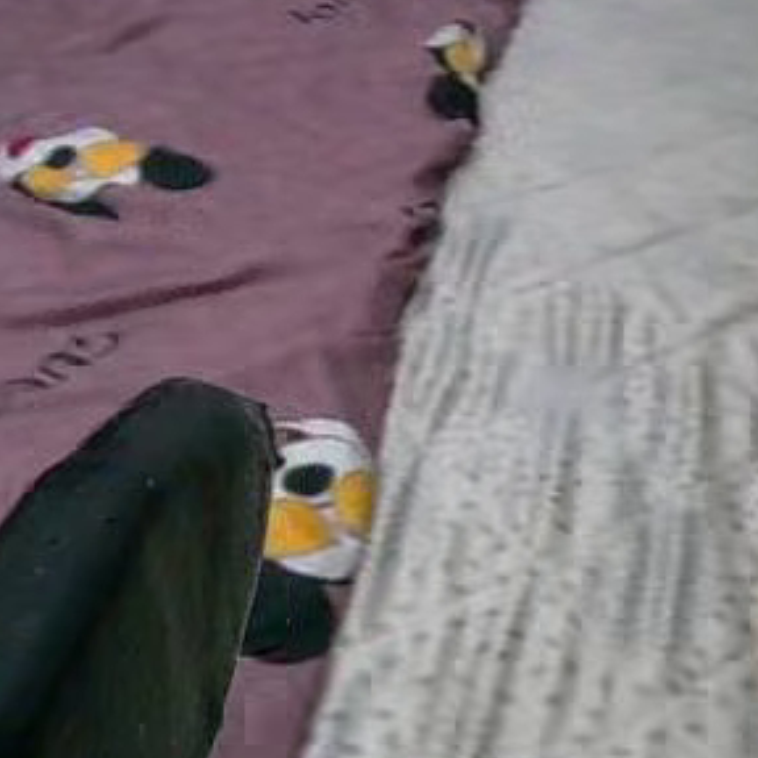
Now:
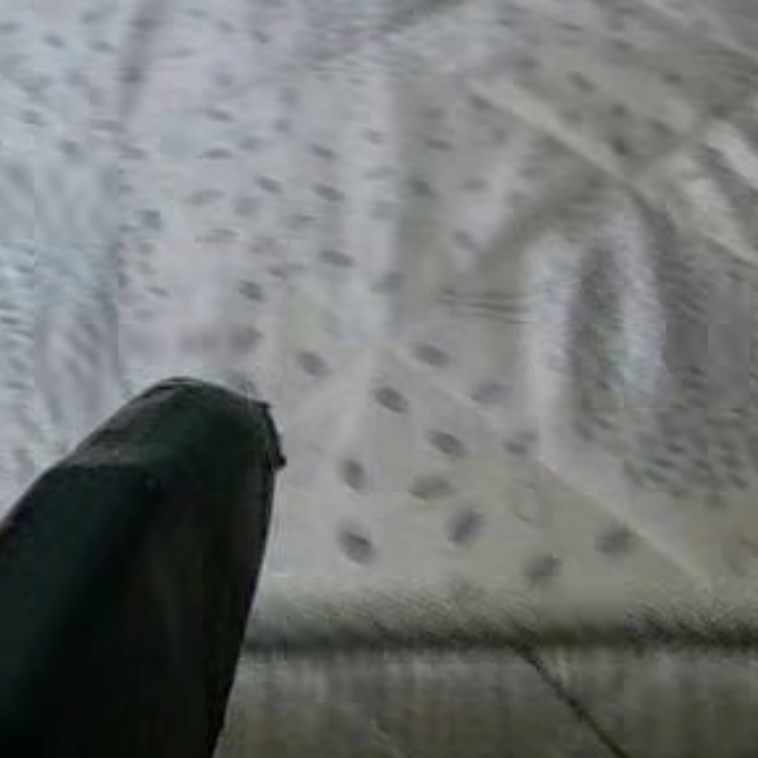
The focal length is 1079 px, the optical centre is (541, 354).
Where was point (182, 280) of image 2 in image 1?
out of view
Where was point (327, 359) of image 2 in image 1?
out of view
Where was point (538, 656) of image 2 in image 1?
out of view
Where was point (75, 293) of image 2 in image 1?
out of view
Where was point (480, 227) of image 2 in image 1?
out of view
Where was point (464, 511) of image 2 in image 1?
out of view
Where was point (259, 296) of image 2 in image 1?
out of view
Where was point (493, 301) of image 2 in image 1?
out of view
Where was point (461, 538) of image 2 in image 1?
out of view
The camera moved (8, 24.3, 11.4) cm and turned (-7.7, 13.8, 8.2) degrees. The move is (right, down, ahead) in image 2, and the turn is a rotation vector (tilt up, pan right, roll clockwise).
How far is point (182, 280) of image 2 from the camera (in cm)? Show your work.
Same point in image 1: out of view, so can't triangulate
Depth by eye ≈ 25.6 cm
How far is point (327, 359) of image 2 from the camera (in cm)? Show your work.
Same point in image 1: out of view, so can't triangulate
Depth by eye ≈ 24.6 cm
